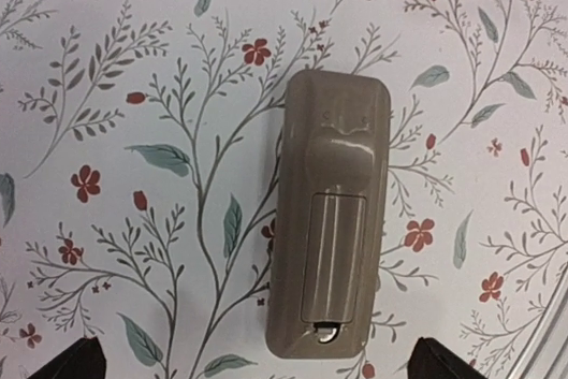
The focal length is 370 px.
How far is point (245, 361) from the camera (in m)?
0.168
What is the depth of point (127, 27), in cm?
16.8
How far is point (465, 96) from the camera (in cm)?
17.7
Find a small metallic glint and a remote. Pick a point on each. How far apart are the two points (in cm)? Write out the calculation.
Small metallic glint: pixel (324, 330), depth: about 14.8 cm
Remote: pixel (332, 215), depth: about 14.8 cm
Gap across the image: about 5.1 cm
Depth gap = 14.8 - 14.8 = 0.0 cm
Distance = sqrt(gap across the image^2 + depth gap^2) = sqrt(5.1^2 + 0.0^2) = 5.1 cm
